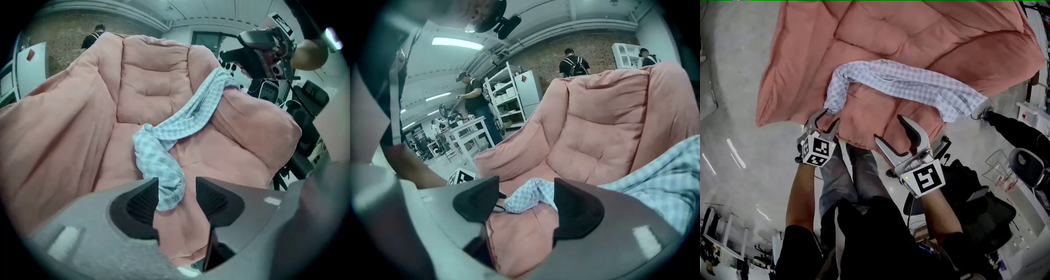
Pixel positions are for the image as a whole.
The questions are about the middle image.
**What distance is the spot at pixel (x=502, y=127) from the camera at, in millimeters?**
~2812 mm

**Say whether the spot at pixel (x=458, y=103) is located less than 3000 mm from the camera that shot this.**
no

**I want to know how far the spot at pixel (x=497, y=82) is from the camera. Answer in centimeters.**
~256.0 cm

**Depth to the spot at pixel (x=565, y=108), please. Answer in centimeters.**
~42.6 cm

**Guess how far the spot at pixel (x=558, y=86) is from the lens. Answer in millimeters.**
~437 mm

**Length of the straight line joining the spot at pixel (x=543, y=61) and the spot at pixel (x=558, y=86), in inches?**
~93.5 in

